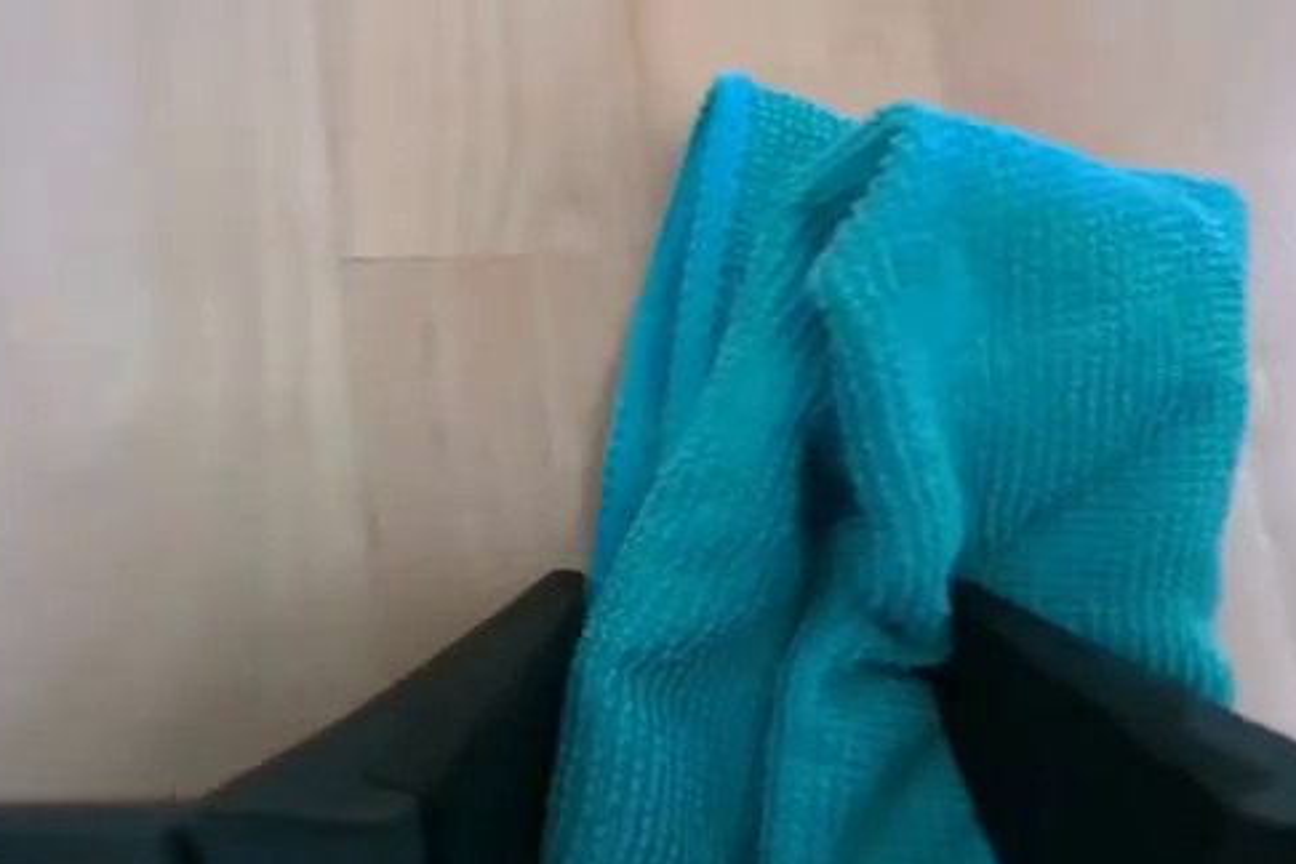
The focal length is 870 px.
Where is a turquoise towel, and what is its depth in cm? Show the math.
Location: (849, 668)
Edge pixels: (598, 509), (1214, 611)
Apparent span = sqrt((1214 - 598)^2 + (611 - 509)^2) = 624 px
True span: about 7.1 cm
Distance from the camera = focal length * true span / apparent span = 870 * 7.1 / 624 = 9.9 cm
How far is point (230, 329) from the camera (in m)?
0.092
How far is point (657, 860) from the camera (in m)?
0.085
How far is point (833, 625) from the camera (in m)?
0.093
